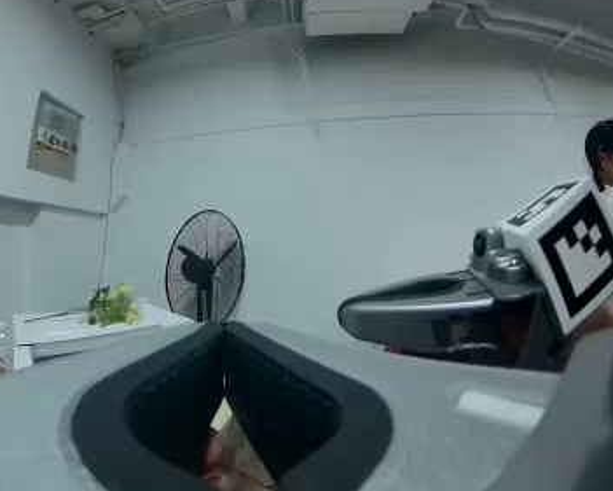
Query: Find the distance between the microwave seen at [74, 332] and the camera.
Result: 0.45 metres
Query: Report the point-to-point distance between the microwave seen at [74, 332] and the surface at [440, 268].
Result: 2.33 metres
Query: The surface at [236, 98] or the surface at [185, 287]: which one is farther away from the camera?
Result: The surface at [236, 98]
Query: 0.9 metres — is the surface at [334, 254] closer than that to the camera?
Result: Nope
